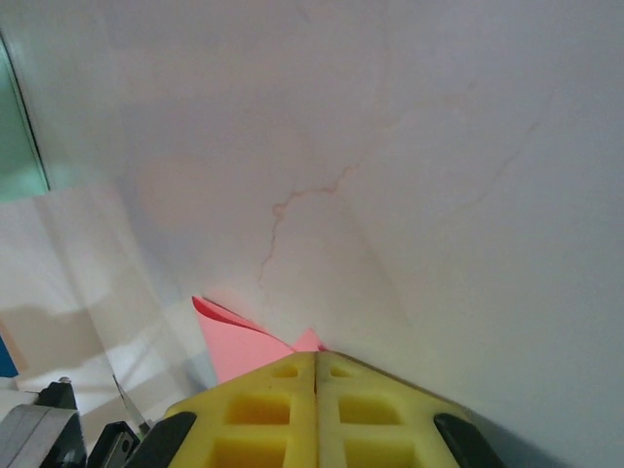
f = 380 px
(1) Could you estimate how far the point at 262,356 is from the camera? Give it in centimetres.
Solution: It's roughly 12.1 cm from the lens.
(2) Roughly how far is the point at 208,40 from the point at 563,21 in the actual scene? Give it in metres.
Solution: Looks like 0.075 m.
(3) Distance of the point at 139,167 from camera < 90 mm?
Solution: no
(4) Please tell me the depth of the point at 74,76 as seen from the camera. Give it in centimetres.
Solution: Looks like 19.8 cm.
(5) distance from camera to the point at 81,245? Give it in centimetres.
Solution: I'd estimate 41.9 cm.
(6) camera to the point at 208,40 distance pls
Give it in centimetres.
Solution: Maybe 8.9 cm.
